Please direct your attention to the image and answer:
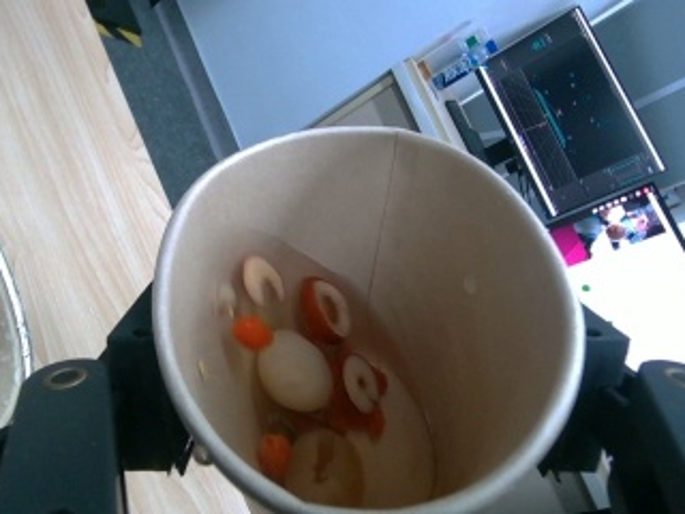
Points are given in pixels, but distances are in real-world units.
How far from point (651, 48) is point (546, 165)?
2.037ft

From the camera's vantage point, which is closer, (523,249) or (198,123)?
(523,249)

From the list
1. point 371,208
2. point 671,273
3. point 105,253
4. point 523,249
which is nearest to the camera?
point 523,249

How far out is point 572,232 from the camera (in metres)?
1.61

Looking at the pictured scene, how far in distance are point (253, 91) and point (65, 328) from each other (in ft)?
4.63

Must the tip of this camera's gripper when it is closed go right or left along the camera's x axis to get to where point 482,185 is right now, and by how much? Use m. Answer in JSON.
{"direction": "right", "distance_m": 0.027}

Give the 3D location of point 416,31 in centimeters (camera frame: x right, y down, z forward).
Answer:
(20.9, -64.8, 134.9)

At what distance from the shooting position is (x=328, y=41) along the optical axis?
1462mm

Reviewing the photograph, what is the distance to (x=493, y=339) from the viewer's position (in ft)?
0.31

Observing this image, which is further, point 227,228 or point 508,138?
point 508,138

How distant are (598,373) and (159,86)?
5.566ft

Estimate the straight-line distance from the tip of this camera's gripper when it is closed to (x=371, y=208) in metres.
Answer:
0.02

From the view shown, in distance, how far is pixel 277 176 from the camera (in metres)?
0.10

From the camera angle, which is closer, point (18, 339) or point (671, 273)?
point (18, 339)

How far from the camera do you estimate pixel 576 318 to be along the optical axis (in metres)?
0.07

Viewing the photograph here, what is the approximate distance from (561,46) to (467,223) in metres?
1.76

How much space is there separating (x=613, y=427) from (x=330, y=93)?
1.52 metres

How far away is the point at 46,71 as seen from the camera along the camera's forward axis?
424mm

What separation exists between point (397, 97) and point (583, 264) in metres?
0.83

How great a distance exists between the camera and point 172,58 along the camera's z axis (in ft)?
5.41

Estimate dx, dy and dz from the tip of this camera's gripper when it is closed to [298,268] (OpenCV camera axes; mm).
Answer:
(-11, -3, 9)

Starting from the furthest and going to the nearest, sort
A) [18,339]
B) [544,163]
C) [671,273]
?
[544,163] > [671,273] > [18,339]

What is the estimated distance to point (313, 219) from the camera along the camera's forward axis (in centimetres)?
11.3

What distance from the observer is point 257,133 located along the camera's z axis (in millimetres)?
1618

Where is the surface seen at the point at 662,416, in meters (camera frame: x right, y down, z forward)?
(0.039, 0.019, 0.060)

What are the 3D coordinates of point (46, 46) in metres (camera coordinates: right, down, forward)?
(-0.295, -0.210, 0.436)

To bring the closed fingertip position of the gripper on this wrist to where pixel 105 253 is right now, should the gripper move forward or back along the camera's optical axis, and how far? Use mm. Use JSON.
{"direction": "forward", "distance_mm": 289}
